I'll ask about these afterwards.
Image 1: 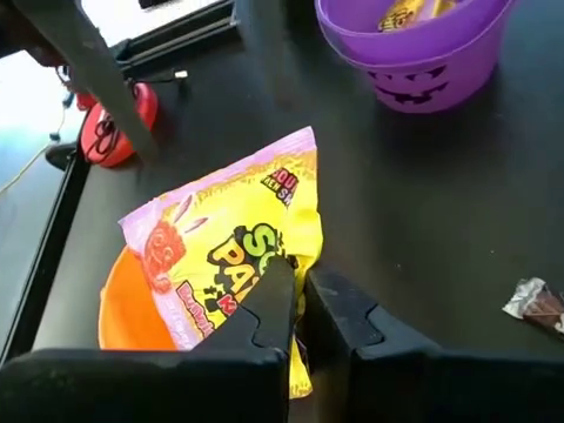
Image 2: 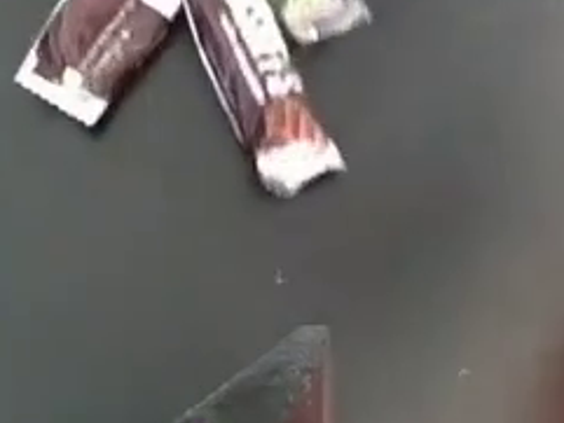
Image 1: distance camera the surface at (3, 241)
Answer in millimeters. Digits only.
2294
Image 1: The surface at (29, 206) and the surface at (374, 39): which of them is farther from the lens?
surface at (29, 206)
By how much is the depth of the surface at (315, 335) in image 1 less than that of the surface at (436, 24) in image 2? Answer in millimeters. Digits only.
203
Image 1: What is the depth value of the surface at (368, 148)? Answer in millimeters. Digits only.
377
